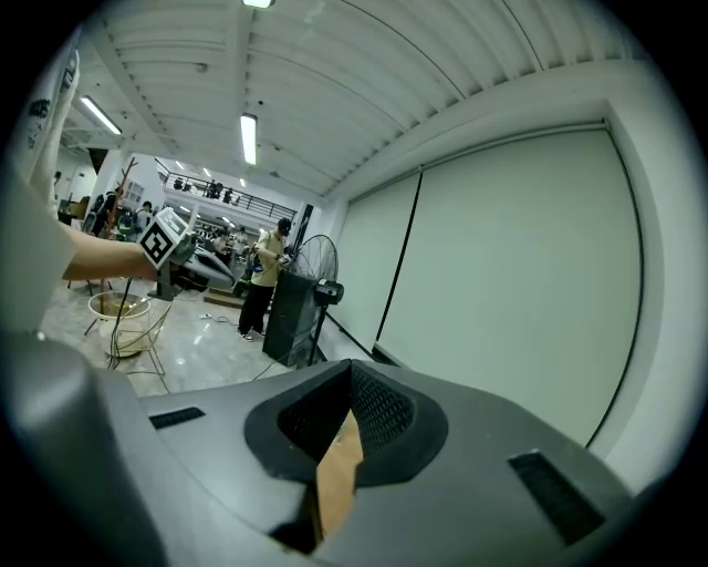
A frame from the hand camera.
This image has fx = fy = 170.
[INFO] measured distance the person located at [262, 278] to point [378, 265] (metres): 1.49
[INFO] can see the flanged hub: No.
